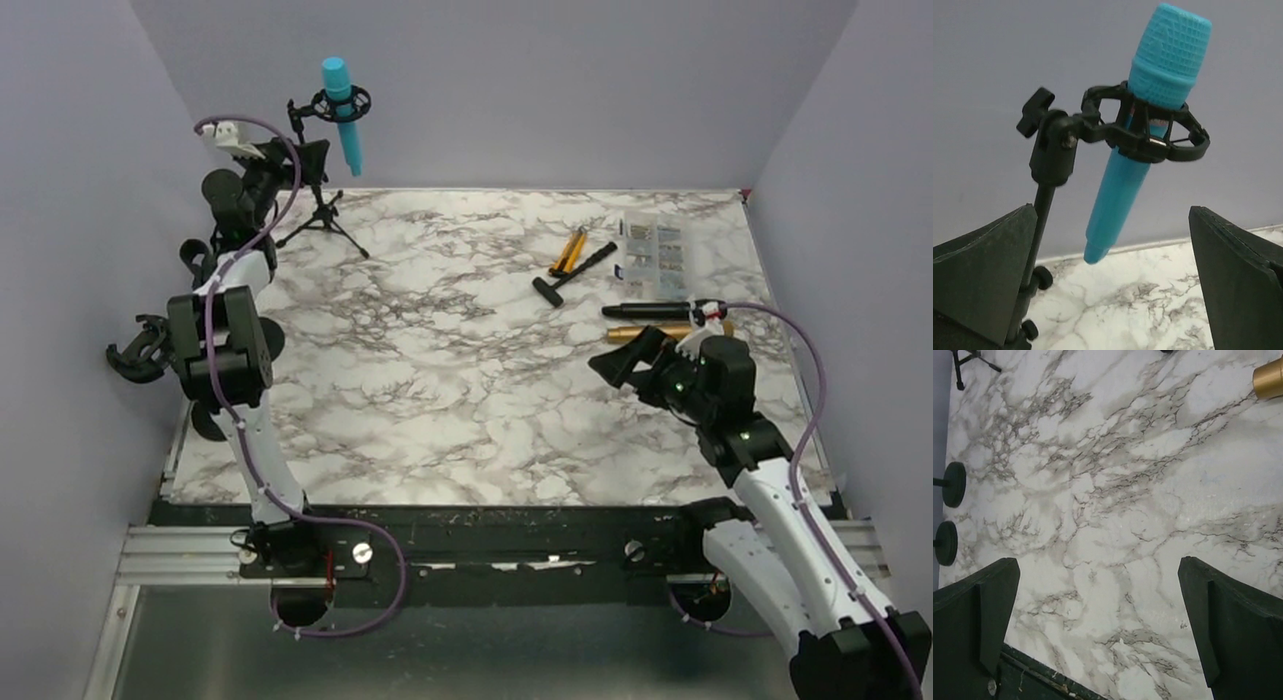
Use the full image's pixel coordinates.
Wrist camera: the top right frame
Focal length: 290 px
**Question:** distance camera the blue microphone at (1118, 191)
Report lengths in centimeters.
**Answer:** 23.1cm.

